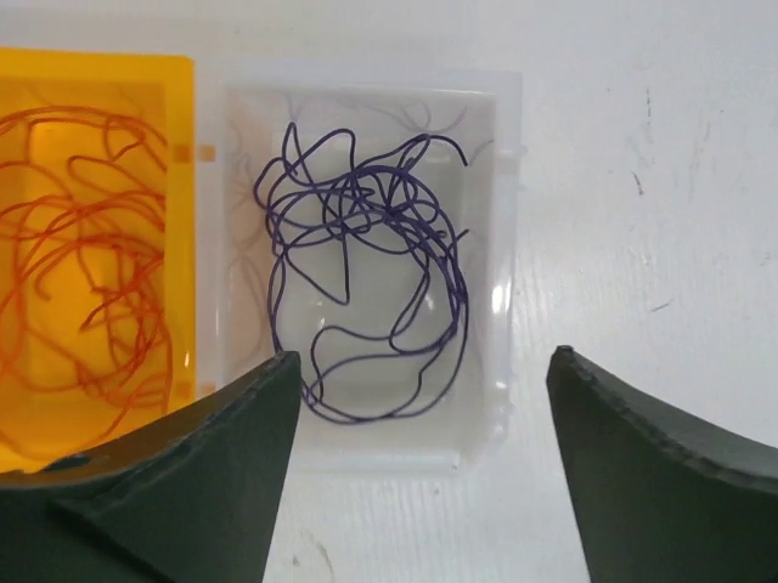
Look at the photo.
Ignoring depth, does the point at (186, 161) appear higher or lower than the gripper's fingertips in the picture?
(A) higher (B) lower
(A) higher
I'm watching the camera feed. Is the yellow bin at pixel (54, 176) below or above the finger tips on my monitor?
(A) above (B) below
(A) above
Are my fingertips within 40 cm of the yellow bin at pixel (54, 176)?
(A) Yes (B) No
(A) Yes
